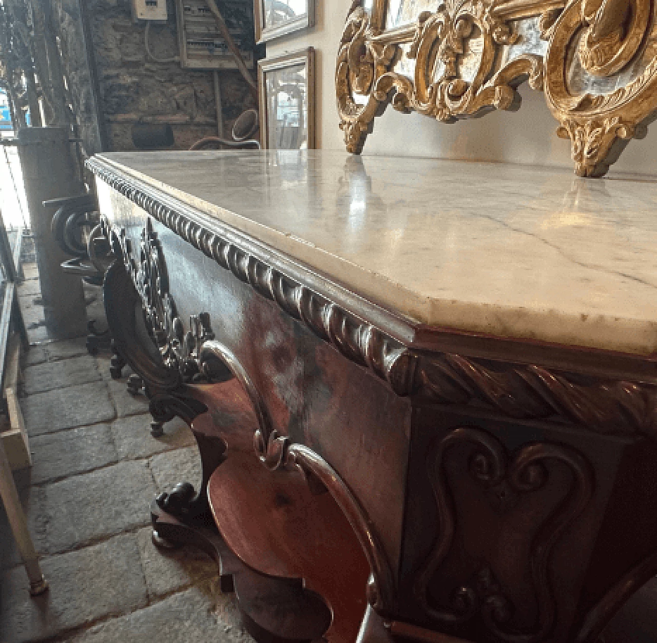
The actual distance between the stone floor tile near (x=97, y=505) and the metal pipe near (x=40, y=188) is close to 162 centimetres.
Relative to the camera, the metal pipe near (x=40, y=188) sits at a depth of 292 centimetres.
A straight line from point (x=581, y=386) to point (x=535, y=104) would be 86 centimetres long.
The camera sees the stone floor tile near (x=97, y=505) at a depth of 191 centimetres.
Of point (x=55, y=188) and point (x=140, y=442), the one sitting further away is point (x=55, y=188).
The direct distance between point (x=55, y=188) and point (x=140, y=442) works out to 138 centimetres.
